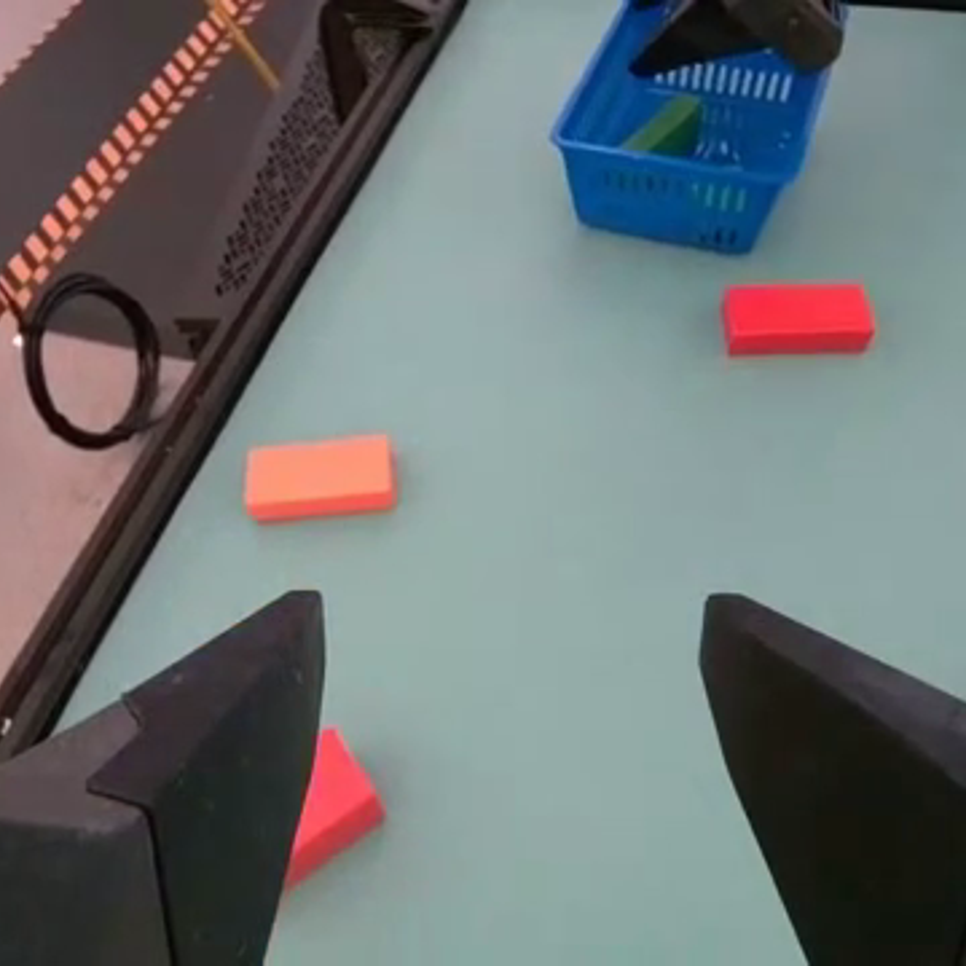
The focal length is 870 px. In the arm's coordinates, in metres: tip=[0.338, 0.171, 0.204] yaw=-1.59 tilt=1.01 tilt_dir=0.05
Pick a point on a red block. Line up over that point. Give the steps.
Red block: pixel (331, 800)
Going straight down, the gripper lands at: (543, 947)
Offset right in the picture ~ -0.064 m
Offset up in the picture ~ 0.038 m
Picture right, in the arm's axes = (cos(yaw), sin(yaw)) = (cos(-1.59), sin(-1.59)) = (-0.019, -1.000)
Picture up, in the arm's axes = (-sin(yaw), cos(yaw)) = (1.000, -0.019)
Move = offset right * picture right + offset up * picture up = -0.064 * (-0.019, -1.000) + 0.038 * (1.000, -0.019) = (0.039, 0.063) m
Target = tip + move = (0.338, 0.171) + (0.039, 0.063) = (0.377, 0.234) m
Distance to move = sqrt(0.039**2 + 0.063**2) = 0.074 m
Lined up already (within 0.02 m)? 0.074 >= 0.02, so no
